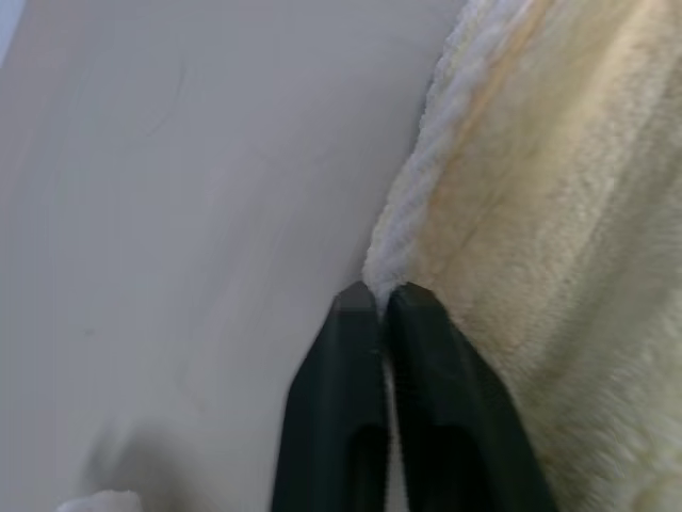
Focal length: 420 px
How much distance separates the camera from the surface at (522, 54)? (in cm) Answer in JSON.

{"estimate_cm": 8.4}

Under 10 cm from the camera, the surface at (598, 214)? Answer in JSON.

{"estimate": true}

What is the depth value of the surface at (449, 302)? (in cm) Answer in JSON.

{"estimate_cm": 9.0}

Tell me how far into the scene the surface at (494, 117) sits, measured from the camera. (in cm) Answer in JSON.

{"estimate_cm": 8.6}

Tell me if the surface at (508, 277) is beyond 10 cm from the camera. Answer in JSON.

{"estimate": false}

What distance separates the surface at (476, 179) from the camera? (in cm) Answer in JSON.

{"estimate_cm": 8.9}

